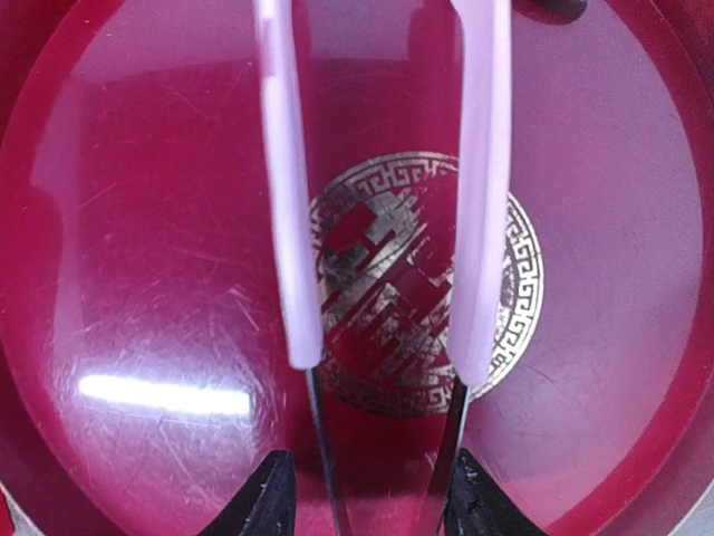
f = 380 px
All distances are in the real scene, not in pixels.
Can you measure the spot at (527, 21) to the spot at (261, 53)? 7.6 centimeters
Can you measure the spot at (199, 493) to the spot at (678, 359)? 17.5 centimeters
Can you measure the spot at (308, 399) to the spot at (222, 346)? 2.7 centimeters
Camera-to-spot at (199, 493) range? 9.8 centimeters
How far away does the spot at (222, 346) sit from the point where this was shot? 9.2 centimeters
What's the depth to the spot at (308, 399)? 9.6 centimeters
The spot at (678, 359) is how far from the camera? 10.5 centimeters
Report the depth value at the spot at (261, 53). 8.4 centimeters
